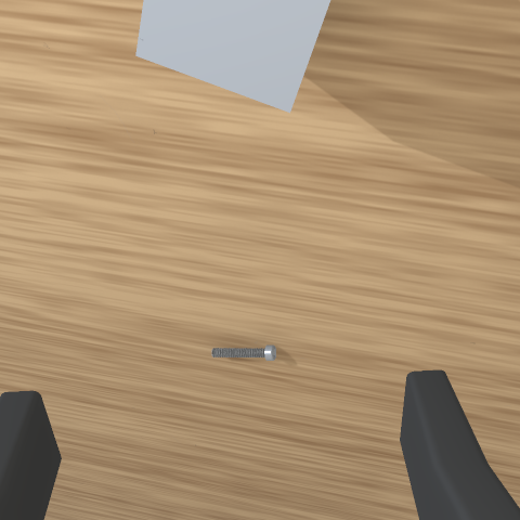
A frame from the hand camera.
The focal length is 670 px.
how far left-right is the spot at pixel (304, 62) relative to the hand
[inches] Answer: Around 0.9in to the right.
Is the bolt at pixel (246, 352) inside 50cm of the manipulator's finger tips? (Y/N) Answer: Y
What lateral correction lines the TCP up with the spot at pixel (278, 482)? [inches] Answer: Maybe 0.8in to the right.
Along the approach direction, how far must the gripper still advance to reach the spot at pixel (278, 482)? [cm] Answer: Roughly 24.0cm ahead of the tips.
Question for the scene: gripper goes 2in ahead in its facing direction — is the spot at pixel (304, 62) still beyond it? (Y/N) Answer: Y
